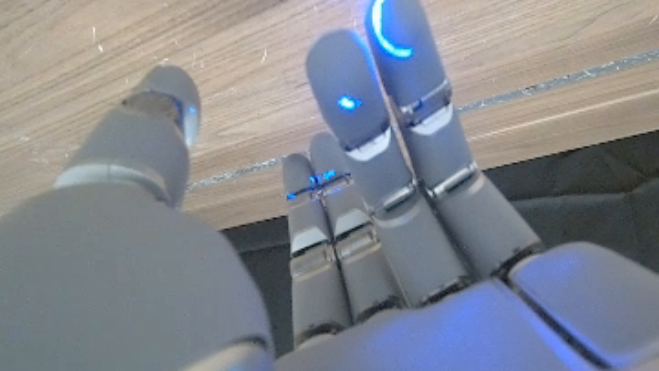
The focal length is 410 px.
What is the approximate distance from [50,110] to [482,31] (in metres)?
0.320

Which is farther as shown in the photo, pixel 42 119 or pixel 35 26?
pixel 42 119

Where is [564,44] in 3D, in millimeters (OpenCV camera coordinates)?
(183, -100, 306)

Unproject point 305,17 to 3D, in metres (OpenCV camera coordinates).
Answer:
(-0.012, -0.091, 0.253)

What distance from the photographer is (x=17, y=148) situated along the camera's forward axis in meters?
0.388

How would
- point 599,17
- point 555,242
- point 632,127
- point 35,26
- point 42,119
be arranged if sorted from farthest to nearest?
point 555,242, point 632,127, point 42,119, point 599,17, point 35,26

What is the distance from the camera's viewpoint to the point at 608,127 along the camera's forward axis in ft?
1.622

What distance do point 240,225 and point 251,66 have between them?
0.529 metres

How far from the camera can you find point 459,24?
0.272 m

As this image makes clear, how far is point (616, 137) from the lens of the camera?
0.542 meters

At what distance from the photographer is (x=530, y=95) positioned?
386 millimetres

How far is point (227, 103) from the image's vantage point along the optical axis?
34.6cm

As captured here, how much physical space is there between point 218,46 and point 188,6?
3.7 cm

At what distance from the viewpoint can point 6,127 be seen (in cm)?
34.8

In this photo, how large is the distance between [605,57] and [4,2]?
1.336ft

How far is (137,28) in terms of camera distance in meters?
0.252

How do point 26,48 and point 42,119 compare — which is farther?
point 42,119

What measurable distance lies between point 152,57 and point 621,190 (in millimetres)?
591

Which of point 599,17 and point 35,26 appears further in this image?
point 599,17

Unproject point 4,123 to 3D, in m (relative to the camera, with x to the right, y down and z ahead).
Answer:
(-0.243, -0.041, 0.342)

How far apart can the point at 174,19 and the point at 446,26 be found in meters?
0.166

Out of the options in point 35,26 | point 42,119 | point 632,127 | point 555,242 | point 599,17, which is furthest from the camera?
point 555,242

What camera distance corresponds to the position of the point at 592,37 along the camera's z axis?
30.0 centimetres
